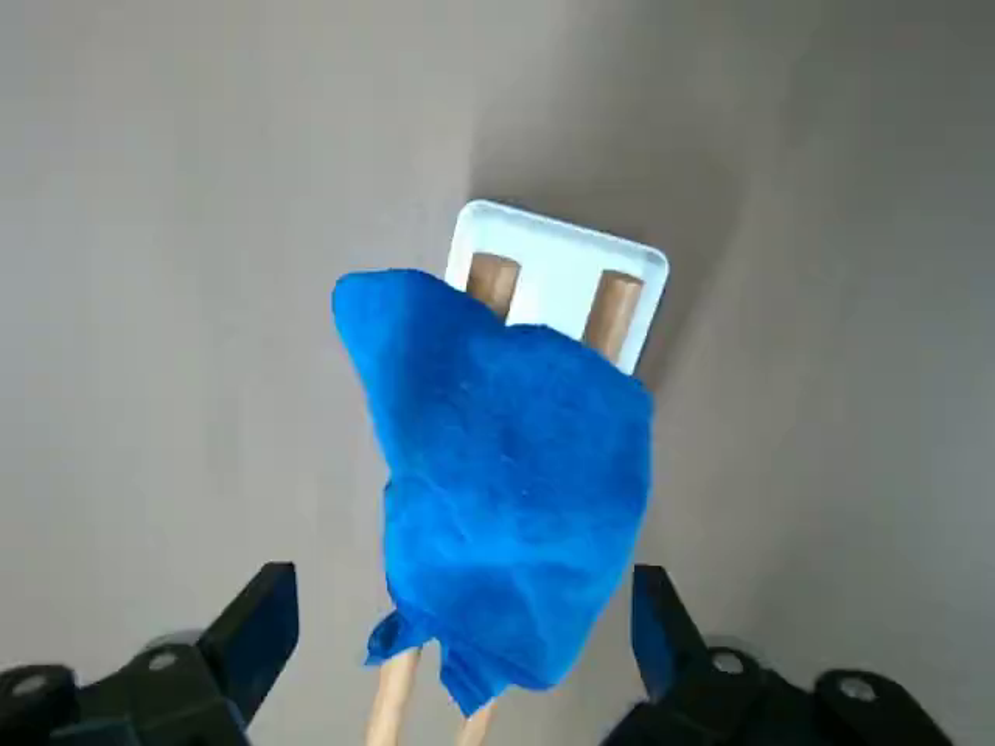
Input: how far the rag rack @ (x=560, y=257) from gripper fingers
Options: 13.4 cm | 19.3 cm
Output: 19.3 cm
